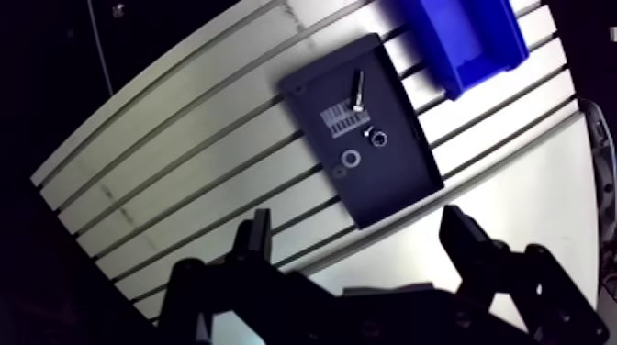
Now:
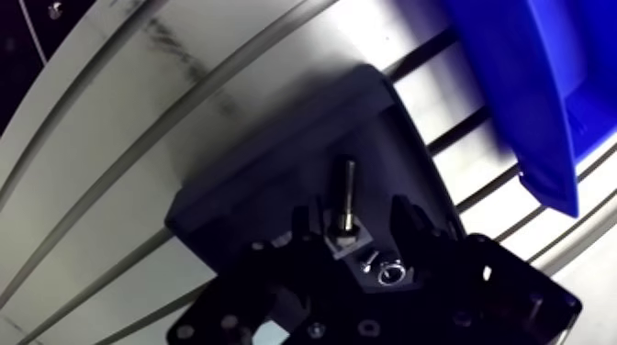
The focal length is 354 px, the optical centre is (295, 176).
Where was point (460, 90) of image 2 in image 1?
[412, 50]
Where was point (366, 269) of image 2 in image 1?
[367, 134]
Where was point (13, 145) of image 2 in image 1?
[186, 48]
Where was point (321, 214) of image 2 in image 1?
[346, 99]
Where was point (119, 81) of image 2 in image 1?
[264, 25]
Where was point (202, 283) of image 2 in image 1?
[276, 141]
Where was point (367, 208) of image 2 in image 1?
[368, 100]
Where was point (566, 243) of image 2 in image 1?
[491, 158]
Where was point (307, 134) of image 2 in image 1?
[346, 52]
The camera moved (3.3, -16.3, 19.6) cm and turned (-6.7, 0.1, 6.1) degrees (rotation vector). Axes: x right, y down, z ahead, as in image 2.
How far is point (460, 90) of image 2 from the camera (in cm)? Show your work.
In image 1: (412, 50)
Lens distortion: too large to triangulate
Depth by eye ≈ 17.0 cm
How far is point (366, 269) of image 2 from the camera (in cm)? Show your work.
In image 1: (367, 134)
Lens distortion: small
Corrected for the turn = (367, 134) rotated by (6.7, -0.1, -6.1) degrees = (361, 84)
Disparity in y = 84 − 269 = -185 px
Pixels from centre = 84 − 176 = -92 px
Depth = (focal length × move down − pixels from centre × move ahead) / disparity = (354 × (-16.3) − (-92) × 19.6) / (-185) = (-5770.2 − (-1803.2)) / (-185) = -3967 / (-185) = 21.4 cm
